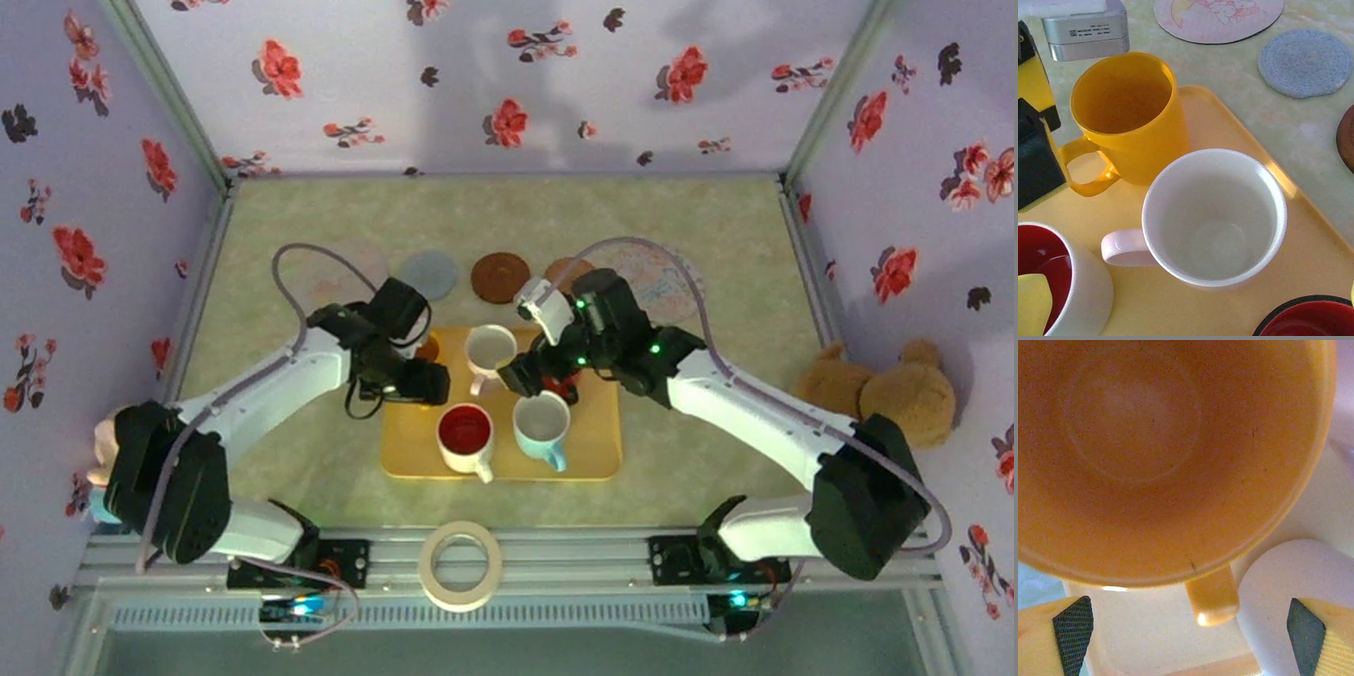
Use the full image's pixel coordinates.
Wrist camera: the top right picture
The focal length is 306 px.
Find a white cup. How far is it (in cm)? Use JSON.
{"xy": [1213, 217], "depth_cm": 25.8}
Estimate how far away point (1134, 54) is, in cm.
23.9
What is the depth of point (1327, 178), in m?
0.285
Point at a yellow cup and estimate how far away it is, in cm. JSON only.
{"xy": [1123, 111], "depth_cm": 29.0}
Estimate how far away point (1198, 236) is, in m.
0.262
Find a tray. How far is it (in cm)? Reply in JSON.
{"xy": [1310, 244], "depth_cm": 25.4}
